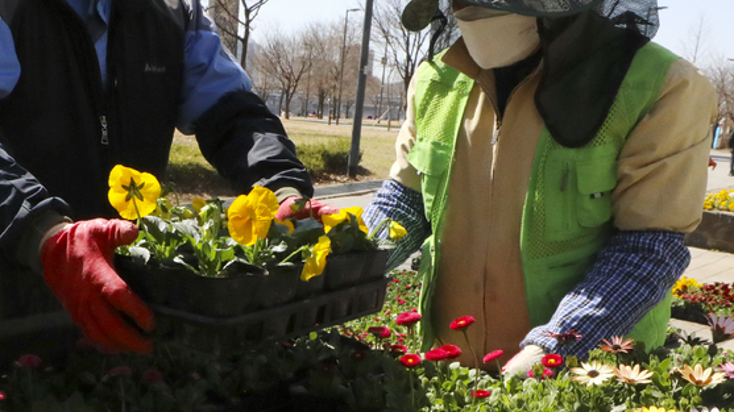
how wide is the red rubber glove @ (96,283), more than 0.3 feet? (Y/N)
Y.
Looking at this photo, what's the depth of the red rubber glove @ (96,283)?
5.5 feet.
